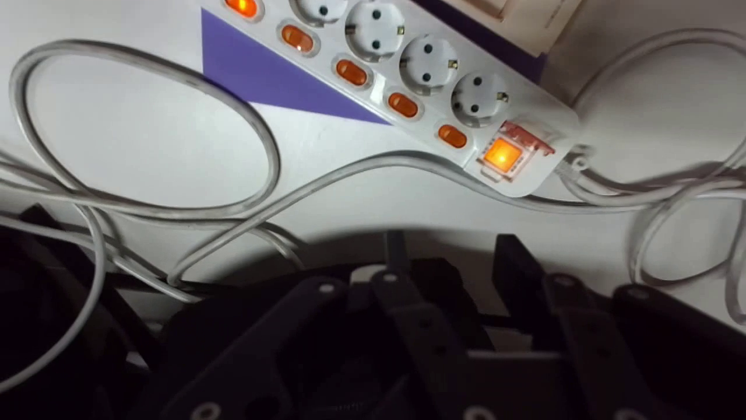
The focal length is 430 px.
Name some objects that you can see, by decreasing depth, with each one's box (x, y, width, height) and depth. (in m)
white cable: [0, 30, 743, 363], 0.390 m
white cable: [557, 29, 189, 296], 0.335 m
white power strip: [199, 0, 380, 197], 0.287 m

